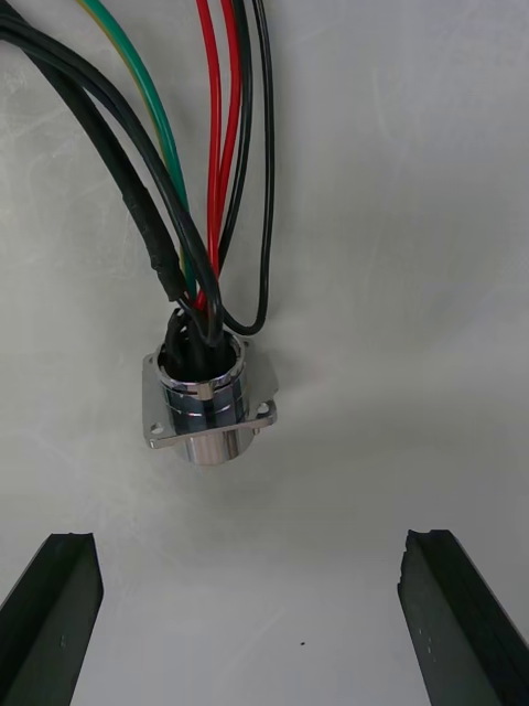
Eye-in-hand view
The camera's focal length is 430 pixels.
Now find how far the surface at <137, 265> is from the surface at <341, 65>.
Around 6.9 centimeters.

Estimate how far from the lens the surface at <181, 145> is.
Around 10.4 centimeters.

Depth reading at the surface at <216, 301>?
Around 8.8 centimeters.

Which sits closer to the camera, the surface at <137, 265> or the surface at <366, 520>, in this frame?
The surface at <137, 265>.

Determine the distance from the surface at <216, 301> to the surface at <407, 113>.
Around 6.7 centimeters.

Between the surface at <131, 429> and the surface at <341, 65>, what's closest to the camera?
The surface at <341, 65>.

